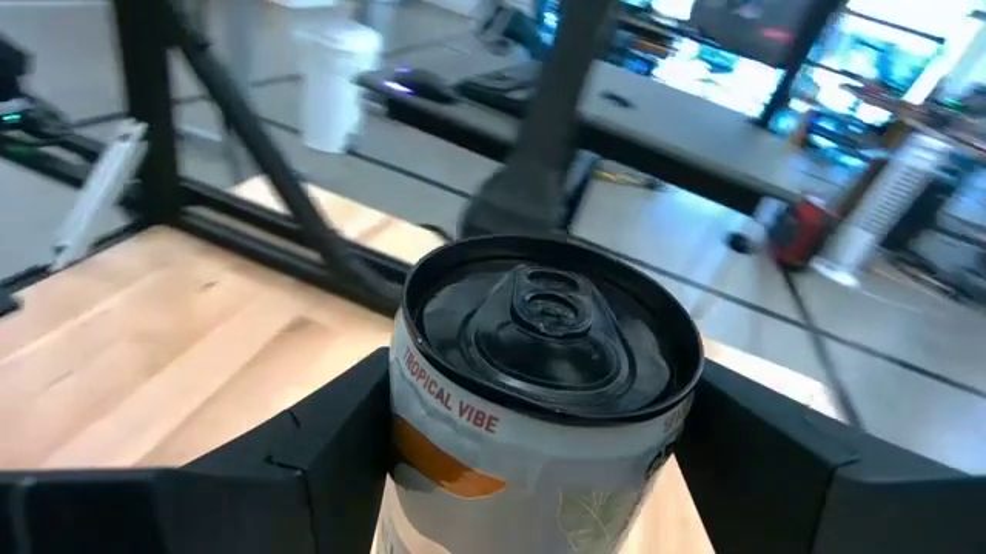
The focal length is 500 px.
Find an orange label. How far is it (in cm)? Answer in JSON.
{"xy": [450, 474], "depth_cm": 7.8}
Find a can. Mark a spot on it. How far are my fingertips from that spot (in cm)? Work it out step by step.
Where the fingertips would meet: at (538, 365), depth ≈ 10.9 cm
Can: at (546, 347), depth ≈ 8.3 cm
Ahead = object depth - fingertip depth = 8.3 - 10.9 = -2.6 cm
Right of the fingertips ≈ -0.1 cm
Down from the fingertips ≈ -0.7 cm
Total distance = √(ahead² + right² + down²) = √((-2.6)² + (-0.1)² + (-0.7)²) = 2.7 cm
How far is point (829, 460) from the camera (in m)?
0.059
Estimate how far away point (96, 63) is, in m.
2.712
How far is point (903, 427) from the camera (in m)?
2.044
